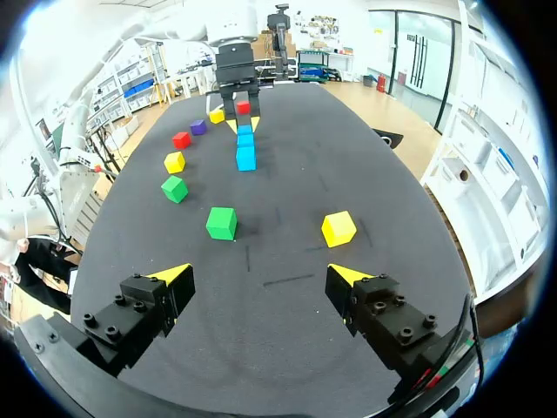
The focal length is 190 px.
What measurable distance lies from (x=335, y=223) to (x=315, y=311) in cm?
10.3

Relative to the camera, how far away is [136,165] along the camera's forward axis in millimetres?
377

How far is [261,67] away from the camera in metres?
2.937

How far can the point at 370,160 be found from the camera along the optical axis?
0.321 meters

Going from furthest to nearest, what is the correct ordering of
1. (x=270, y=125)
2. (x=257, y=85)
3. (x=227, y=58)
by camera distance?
(x=270, y=125)
(x=257, y=85)
(x=227, y=58)

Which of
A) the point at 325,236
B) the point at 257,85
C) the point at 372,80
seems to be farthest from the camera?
the point at 372,80

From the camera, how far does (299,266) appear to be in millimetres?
204

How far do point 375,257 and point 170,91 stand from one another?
448.7cm

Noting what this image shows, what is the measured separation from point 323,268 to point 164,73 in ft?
15.978

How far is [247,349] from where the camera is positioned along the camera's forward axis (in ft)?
0.474

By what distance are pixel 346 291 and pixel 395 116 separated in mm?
3325

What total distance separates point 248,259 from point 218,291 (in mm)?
53

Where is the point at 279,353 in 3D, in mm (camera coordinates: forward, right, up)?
(140, 14, -154)

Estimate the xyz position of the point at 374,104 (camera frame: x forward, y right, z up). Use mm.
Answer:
(2479, 1901, 1714)

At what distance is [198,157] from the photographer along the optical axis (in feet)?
1.188

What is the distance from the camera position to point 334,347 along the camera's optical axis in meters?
0.137

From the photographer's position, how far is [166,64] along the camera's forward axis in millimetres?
2887

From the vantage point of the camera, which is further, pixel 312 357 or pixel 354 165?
pixel 354 165

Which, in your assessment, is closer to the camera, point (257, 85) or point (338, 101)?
point (257, 85)

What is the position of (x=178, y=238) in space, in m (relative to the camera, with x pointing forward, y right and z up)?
(0.238, -0.124, -0.051)

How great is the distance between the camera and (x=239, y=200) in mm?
276

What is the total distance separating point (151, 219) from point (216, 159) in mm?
168

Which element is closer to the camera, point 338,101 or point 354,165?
point 354,165
